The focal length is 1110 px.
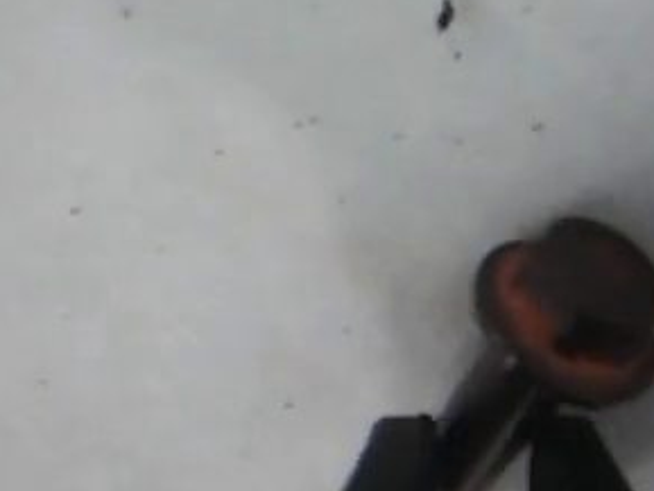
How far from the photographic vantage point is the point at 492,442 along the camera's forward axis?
115 millimetres

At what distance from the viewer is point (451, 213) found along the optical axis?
123 millimetres

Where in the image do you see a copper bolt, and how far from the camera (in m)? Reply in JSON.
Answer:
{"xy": [571, 313], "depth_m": 0.106}

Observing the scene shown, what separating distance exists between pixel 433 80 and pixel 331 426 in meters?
0.049

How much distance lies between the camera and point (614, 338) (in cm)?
10.7

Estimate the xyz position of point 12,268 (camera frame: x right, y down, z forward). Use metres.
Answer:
(-0.040, 0.003, 0.151)

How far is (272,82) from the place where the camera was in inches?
4.89

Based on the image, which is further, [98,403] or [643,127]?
[98,403]

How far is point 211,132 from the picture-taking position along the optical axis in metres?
0.130

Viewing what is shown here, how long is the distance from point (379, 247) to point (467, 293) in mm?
11

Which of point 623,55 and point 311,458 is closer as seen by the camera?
point 623,55

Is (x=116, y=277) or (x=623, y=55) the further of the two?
(x=116, y=277)

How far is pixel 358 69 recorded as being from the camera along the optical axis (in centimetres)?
11.9

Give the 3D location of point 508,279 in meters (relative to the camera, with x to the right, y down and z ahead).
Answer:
(0.018, 0.003, 0.110)

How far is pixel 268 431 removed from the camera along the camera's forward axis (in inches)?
5.81

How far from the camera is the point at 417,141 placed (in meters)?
0.121

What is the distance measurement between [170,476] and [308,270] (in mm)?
41

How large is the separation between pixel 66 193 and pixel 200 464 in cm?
4.1
